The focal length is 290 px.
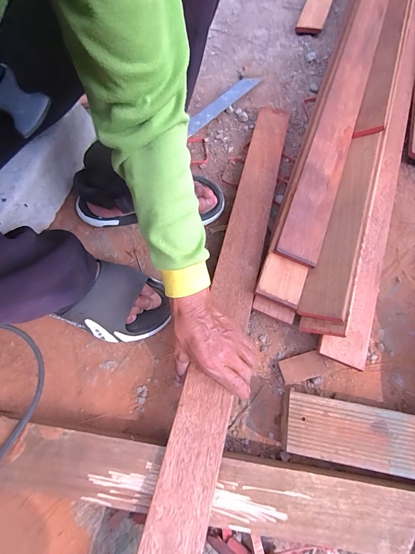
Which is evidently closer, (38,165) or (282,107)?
(38,165)

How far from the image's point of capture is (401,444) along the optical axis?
35.4 cm

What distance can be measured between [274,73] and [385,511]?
82.6 cm

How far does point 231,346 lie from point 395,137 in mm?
527

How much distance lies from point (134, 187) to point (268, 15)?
79.8 centimetres

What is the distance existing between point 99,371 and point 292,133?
1.894ft

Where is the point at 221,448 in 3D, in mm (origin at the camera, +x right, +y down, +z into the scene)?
(16, 199, 348)

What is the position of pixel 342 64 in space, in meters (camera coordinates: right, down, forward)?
(0.270, -0.424, 0.562)

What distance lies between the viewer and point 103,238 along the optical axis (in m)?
0.51

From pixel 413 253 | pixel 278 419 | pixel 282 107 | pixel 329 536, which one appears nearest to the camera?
pixel 329 536

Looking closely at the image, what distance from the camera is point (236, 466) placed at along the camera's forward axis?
0.35m

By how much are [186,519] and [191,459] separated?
0.175 feet

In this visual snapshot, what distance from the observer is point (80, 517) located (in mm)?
379

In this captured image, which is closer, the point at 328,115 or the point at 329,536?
the point at 329,536

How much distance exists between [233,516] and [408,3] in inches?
42.67

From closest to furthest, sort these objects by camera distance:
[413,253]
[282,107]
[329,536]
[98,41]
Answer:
[98,41] < [329,536] < [413,253] < [282,107]

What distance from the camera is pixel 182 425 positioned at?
0.36m

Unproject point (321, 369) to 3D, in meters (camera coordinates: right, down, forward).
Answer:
(0.162, 0.131, 0.416)

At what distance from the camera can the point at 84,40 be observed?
0.21 m

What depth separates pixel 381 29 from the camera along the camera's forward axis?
0.63 meters

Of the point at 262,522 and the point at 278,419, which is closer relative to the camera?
the point at 262,522

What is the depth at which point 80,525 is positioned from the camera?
37.6 centimetres

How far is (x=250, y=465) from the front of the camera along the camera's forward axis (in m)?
0.35
